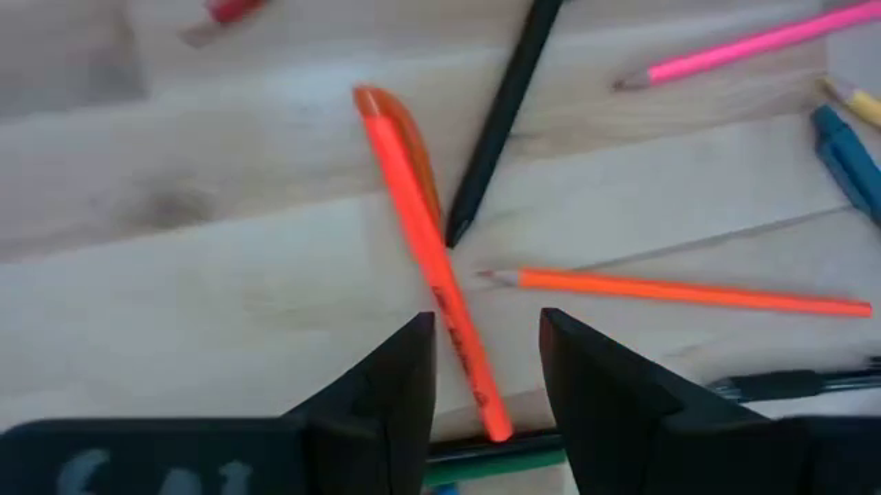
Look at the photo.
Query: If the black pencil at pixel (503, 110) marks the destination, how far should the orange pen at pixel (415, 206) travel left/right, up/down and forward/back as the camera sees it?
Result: Right by 3.1 centimeters, up by 3.5 centimeters, forward by 0.5 centimeters.
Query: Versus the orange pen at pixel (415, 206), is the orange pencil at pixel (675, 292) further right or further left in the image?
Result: Right.
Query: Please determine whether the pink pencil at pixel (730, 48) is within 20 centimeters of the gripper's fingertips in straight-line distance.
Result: Yes.
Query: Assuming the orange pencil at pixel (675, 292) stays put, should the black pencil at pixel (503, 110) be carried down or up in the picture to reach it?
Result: Down.
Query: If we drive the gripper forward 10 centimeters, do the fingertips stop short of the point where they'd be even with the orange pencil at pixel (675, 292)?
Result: No.
